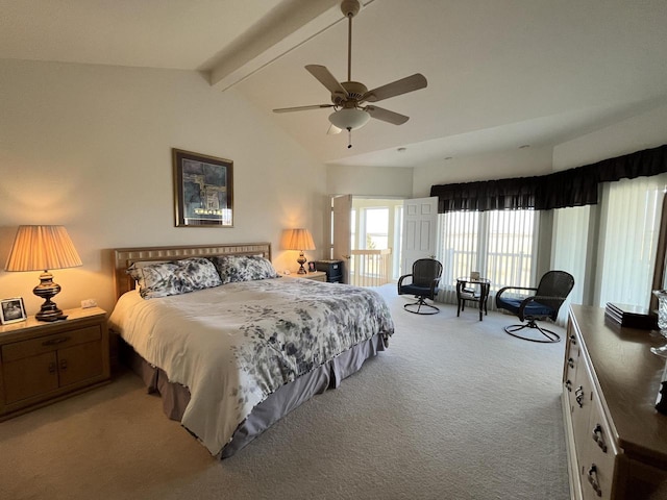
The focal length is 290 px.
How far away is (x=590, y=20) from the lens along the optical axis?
2.15m

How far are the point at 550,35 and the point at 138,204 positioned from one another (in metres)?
4.15

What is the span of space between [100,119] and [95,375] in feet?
7.93

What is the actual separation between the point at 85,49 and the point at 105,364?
275 cm

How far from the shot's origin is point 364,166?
18.6 feet

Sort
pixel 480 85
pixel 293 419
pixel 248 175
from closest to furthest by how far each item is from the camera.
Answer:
pixel 293 419 < pixel 480 85 < pixel 248 175

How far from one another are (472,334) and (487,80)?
9.74 ft

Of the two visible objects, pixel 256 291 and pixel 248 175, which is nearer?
pixel 256 291

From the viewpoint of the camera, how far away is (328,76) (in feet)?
6.16

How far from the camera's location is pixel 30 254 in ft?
7.29

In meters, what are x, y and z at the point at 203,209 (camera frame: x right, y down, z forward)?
(-1.68, -0.52, 3.76)

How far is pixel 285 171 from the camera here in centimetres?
481

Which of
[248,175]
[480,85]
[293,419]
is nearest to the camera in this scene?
[293,419]

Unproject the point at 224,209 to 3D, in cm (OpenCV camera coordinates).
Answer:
(-150, -55, 400)

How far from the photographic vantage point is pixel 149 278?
9.30 feet

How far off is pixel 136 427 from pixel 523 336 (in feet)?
13.7

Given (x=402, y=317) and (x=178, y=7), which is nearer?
(x=178, y=7)

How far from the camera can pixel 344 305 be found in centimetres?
267

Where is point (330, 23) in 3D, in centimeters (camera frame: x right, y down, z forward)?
(-2, -189, 243)

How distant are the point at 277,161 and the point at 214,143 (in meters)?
1.09

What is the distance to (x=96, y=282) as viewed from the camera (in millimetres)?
2926

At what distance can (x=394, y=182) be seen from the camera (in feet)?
19.0

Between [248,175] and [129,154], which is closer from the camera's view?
[129,154]
